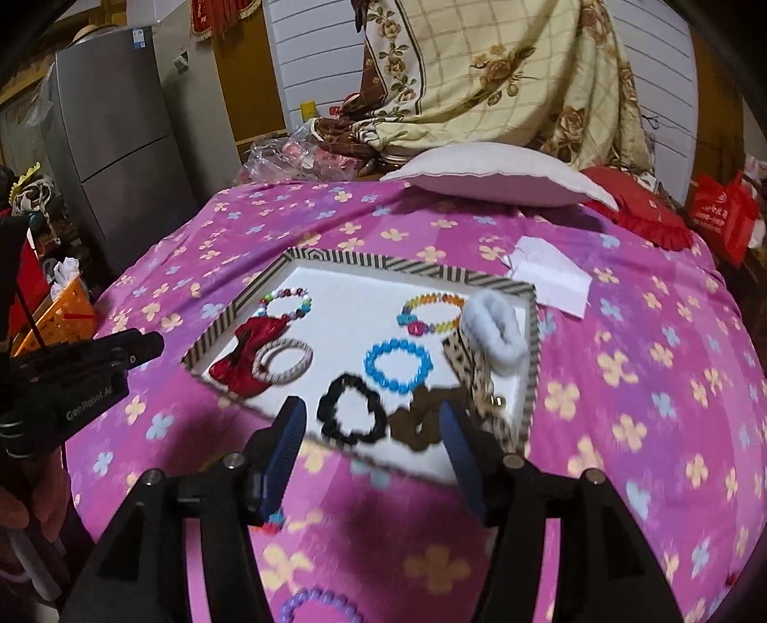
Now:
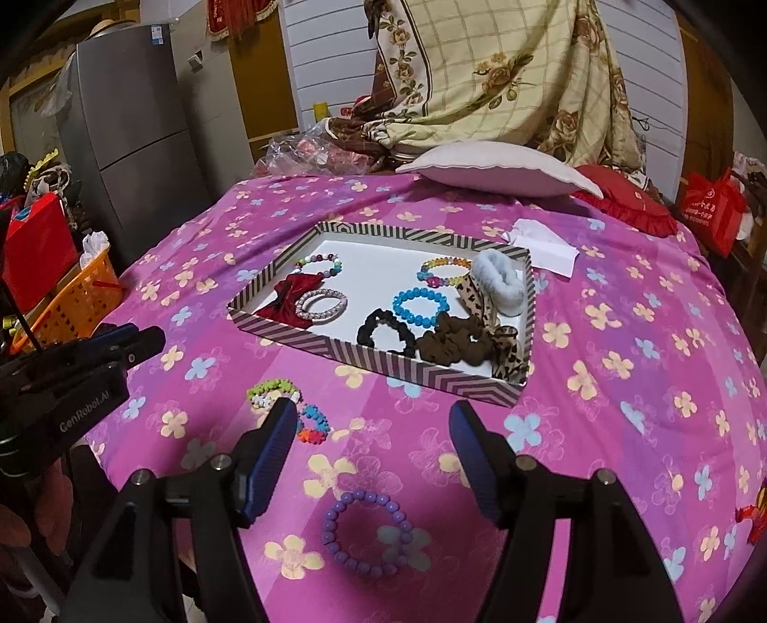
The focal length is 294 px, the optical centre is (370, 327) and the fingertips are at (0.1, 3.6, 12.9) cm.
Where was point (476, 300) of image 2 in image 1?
[464, 362]
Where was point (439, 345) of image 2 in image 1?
[414, 426]
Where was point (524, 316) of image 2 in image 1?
[524, 375]
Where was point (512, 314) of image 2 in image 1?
[509, 374]
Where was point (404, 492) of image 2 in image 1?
[363, 594]
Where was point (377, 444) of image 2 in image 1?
[336, 541]
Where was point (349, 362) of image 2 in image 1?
[308, 440]
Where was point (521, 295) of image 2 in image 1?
[522, 356]
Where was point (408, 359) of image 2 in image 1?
[373, 450]
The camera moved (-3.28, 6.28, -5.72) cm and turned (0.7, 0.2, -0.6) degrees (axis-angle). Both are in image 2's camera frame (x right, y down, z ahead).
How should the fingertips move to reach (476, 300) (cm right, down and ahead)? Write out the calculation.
Same point in image 1: (464, 362)
Lens distortion: small
Without the rotation = (464, 362) rotated by (-0.7, -0.2, 0.6) degrees = (463, 367)
Shift in y = 367 - 300 = 67 px
Pixels from centre = 367 - 327 = 40 px
Depth = (focal length * move down - pixels from centre * move ahead) / shift = (294 * 6.28 - 40 * (-5.72)) / 67 = (1846.32 - (-228.8)) / 67 = 2075.12 / 67 = 31.0 cm
Right of the camera: about 11.8 cm
Down from the camera: about -3.0 cm
Offset = (right, down, depth) - fingertips = (11.8, -3.0, 31.0) - (0.1, 3.6, 12.9) = (11.7, -6.6, 18.1) cm
Between the fingers? no
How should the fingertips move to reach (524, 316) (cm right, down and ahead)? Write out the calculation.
Same point in image 1: (524, 375)
Lens distortion: too large to triangulate
Depth: about 28.9 cm
Right of the camera: about 16.9 cm
Down from the camera: about -1.3 cm
Offset = (right, down, depth) - fingertips = (16.9, -1.3, 28.9) - (0.1, 3.6, 12.9) = (16.8, -4.9, 16.0) cm
Between the fingers? no
